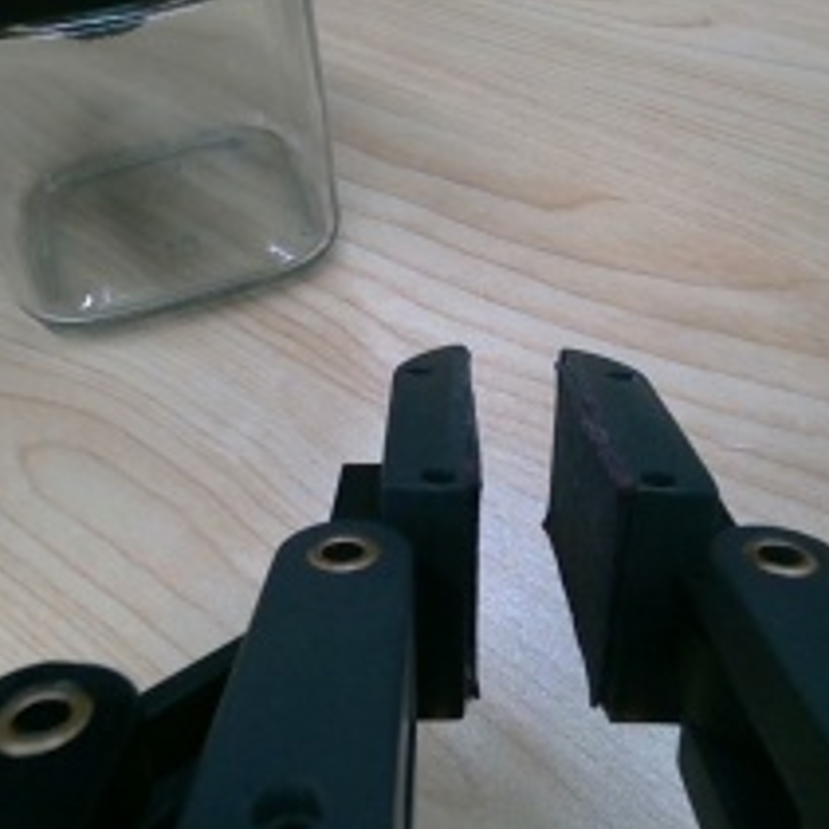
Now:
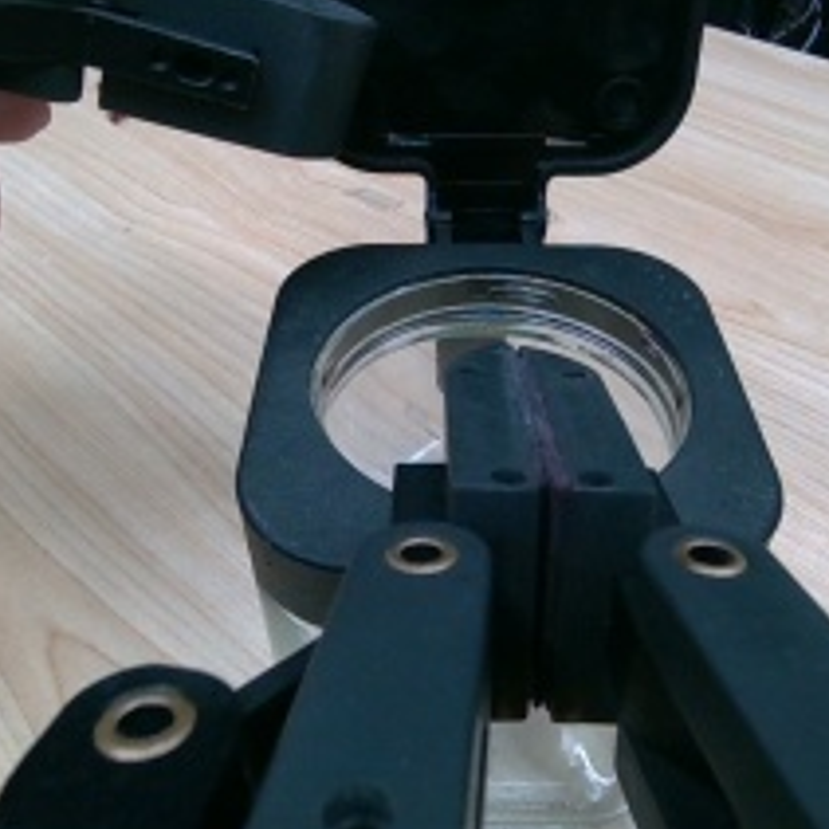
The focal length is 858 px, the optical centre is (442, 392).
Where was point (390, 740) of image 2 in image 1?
on the gripper
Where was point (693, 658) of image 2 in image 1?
on the gripper
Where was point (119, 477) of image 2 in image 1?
out of view
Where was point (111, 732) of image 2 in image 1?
on the gripper
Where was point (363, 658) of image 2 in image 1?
on the gripper
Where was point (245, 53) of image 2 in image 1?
out of view
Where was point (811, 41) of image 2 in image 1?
out of view
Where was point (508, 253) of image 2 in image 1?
out of view
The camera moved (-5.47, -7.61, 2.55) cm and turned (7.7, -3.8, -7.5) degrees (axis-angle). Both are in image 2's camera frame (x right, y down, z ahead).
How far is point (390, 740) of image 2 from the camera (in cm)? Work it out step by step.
Match in image 1: it moves with the camera, so can't triangulate
Estimated depth: about 5.2 cm
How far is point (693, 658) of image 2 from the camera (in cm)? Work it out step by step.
Match in image 1: it moves with the camera, so can't triangulate
Estimated depth: about 6.1 cm
